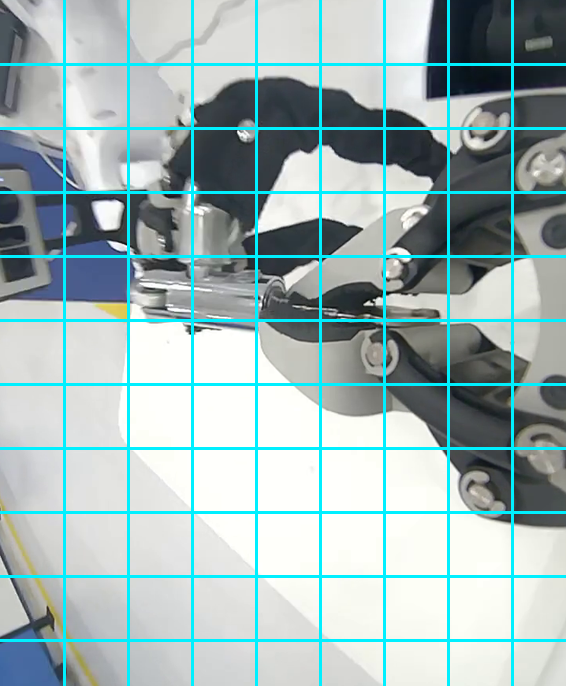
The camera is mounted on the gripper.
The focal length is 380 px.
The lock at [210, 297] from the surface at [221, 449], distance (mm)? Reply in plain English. Roughly 491 millimeters in a straight line.
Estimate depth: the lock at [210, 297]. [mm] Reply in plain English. It's about 112 millimeters away.
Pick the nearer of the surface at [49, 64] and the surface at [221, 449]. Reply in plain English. The surface at [221, 449], by the look of it.
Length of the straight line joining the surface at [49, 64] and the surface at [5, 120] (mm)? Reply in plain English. Somewhere around 1063 millimeters.
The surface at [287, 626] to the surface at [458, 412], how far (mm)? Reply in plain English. Looks like 1594 millimeters.
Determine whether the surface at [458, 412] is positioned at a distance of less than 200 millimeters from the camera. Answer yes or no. Yes.
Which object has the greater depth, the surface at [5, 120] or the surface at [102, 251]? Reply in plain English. The surface at [5, 120] is more distant.
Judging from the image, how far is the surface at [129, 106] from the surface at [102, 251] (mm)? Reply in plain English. Around 891 millimeters.
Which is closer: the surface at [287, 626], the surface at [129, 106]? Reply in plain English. The nearer one is the surface at [129, 106].
